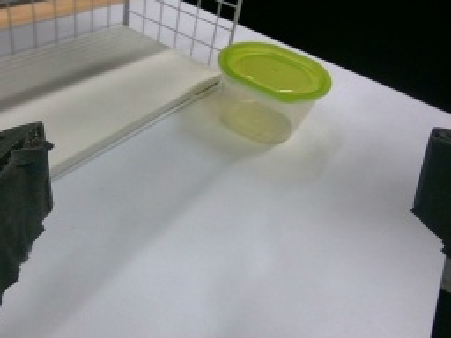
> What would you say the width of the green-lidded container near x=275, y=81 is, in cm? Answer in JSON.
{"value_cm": 8.0}
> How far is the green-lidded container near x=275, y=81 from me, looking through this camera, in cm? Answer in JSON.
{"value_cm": 33.8}
